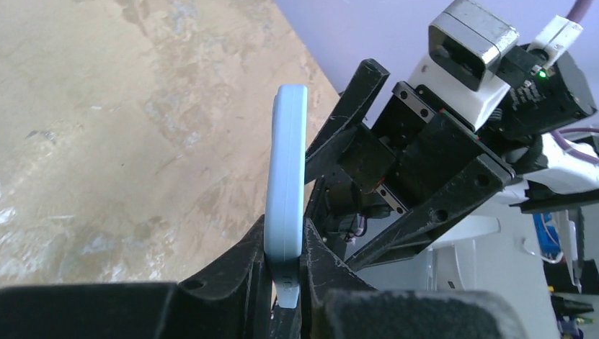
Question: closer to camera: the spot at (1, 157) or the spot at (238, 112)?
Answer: spot at (1, 157)

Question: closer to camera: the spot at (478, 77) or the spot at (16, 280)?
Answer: spot at (478, 77)

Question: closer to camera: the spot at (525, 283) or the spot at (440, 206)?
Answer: spot at (440, 206)

